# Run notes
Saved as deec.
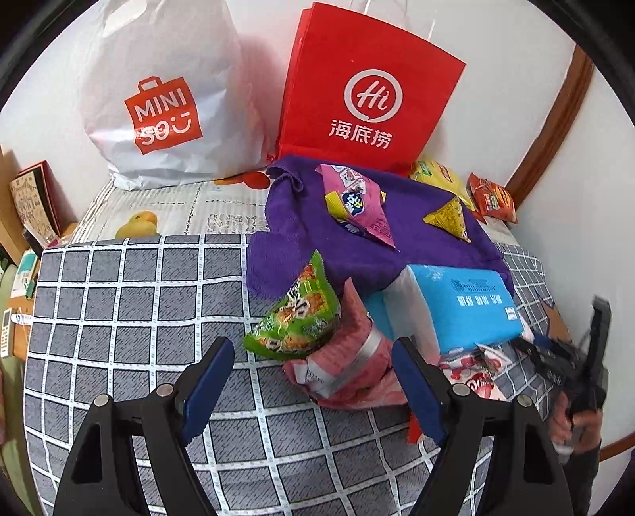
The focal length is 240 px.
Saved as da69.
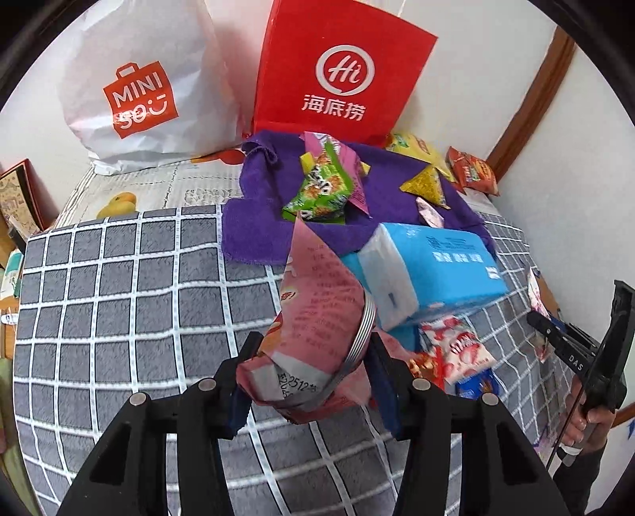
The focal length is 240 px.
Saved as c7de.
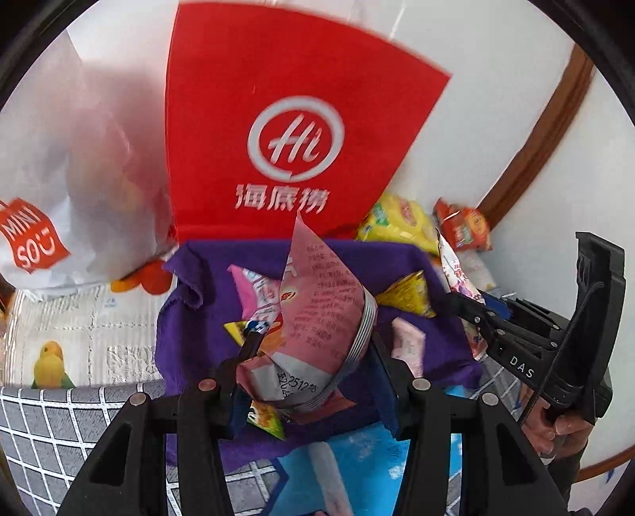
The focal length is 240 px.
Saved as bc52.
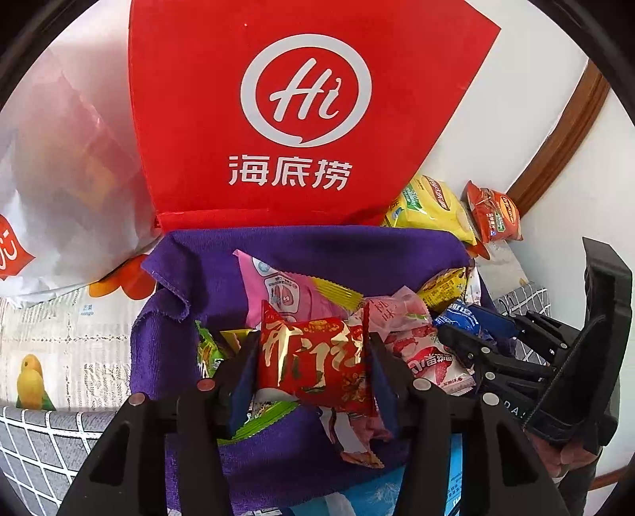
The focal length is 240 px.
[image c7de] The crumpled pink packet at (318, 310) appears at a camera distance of 9.8cm.
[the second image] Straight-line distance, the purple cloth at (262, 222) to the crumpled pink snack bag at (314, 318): 12.8cm.
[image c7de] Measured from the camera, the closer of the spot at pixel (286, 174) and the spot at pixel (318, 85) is the spot at pixel (318, 85).
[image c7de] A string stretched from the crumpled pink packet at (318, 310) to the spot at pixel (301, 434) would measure 12.5cm.
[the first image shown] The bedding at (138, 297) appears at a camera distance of 18.0cm.
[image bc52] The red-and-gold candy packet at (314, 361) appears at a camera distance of 9.3cm.
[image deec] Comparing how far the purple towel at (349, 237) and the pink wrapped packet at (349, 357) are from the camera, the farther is the purple towel.
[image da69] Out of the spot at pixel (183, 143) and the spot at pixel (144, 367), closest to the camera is the spot at pixel (144, 367).
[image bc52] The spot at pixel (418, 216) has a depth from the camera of 27.1cm.
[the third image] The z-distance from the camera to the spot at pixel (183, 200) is 20.5cm.
